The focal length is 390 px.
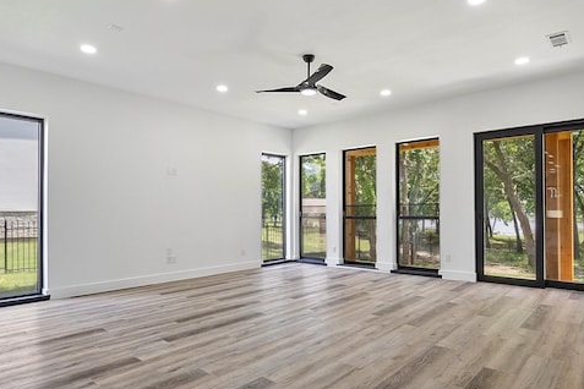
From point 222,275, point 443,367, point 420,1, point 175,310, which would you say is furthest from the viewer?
point 222,275

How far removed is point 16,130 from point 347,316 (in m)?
4.70

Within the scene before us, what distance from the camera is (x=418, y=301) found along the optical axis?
15.6ft

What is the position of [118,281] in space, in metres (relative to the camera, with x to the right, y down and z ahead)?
(-2.49, 1.26, 5.64)

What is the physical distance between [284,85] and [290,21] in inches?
74.6

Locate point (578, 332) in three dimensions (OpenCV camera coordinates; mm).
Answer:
(2627, 1265, 3539)

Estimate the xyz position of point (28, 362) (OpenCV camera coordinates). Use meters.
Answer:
(-1.97, 1.26, 2.93)

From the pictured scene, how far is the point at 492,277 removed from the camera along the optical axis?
5.92 meters

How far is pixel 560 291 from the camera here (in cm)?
527

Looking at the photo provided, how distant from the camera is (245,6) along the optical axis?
11.5 ft

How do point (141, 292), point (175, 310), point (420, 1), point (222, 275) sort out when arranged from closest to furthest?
point (420, 1)
point (175, 310)
point (141, 292)
point (222, 275)

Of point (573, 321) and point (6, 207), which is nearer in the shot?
point (573, 321)

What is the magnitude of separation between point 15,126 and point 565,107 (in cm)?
724

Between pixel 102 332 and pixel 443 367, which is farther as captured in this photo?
pixel 102 332

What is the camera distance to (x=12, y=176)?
5022 mm

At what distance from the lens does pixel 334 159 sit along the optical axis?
7.95m

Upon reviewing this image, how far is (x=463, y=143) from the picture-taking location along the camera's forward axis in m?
6.25

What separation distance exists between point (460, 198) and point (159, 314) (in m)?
4.73

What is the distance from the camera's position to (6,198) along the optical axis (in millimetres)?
4951

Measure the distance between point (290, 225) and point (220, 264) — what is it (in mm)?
2069

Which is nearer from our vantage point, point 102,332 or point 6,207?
point 102,332

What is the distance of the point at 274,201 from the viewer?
837 cm

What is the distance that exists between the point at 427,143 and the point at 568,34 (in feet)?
9.77
